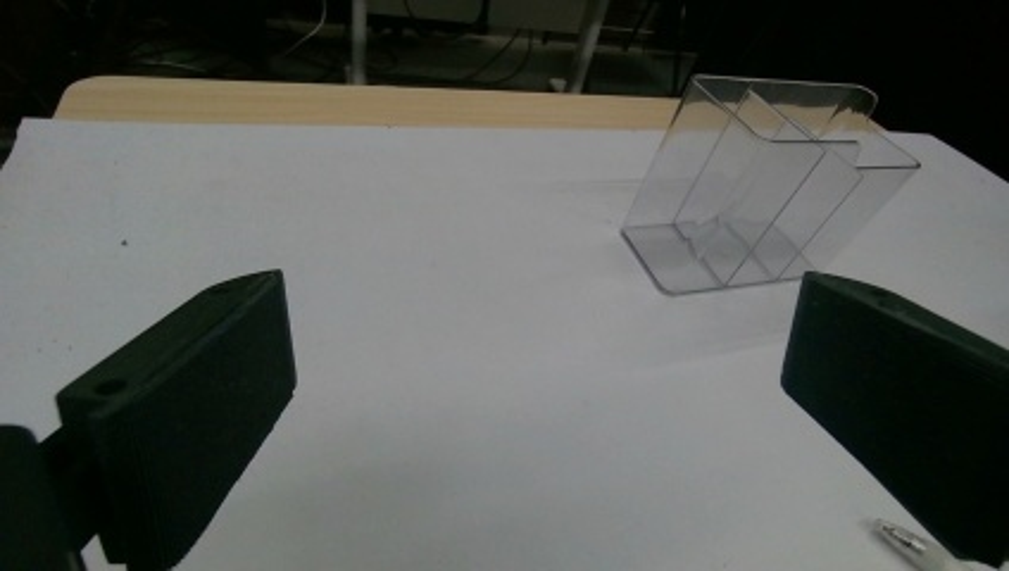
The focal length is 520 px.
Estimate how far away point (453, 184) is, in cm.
32.9
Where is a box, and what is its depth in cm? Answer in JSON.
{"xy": [762, 184], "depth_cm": 26.0}
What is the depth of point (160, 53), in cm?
146.5
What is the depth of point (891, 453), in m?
0.08
